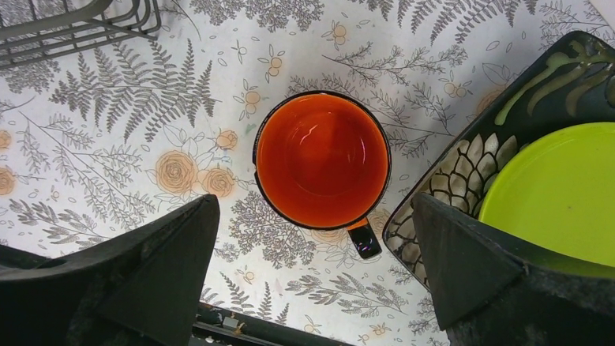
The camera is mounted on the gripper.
lateral correction for the lime-green plate at pixel (568, 196) - Right
viewer distance to the lime-green plate at pixel (568, 196) - 22.6 cm
remaining stroke from the jaw tips to the dish rack at pixel (42, 24) - 10.0 cm
